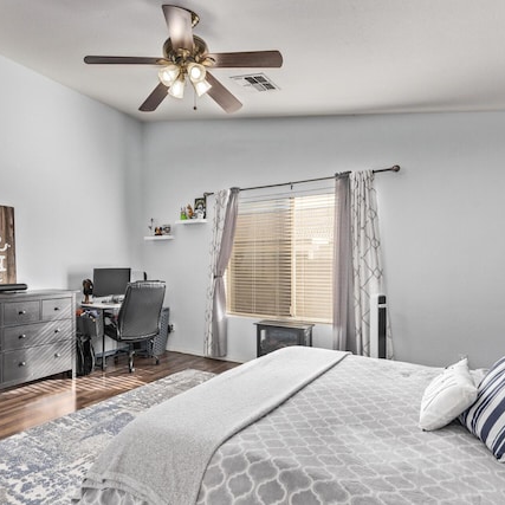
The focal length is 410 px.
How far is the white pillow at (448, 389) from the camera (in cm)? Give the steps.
Opposite edges: (418, 424), (476, 379)
Actual span ≈ 28.7 cm
Span in the image = √((476 - 418)² + (424 - 379)²) = 73 px
Distance from the camera = focal length · actual span / span in the image = 410 · 28.7 / 73 = 161.2 cm
